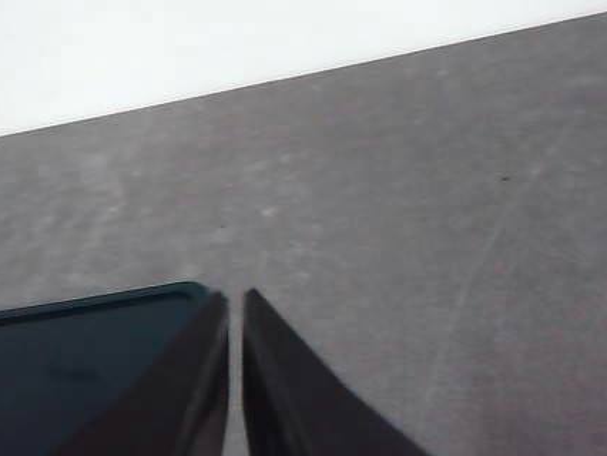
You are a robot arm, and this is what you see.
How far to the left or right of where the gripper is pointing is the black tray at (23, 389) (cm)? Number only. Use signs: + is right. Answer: -13.4
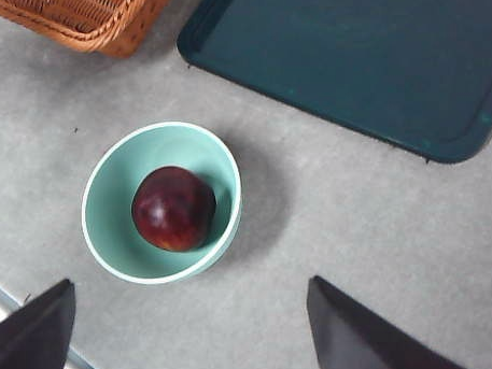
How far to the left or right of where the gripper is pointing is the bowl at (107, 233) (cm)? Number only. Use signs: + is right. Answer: -6.3
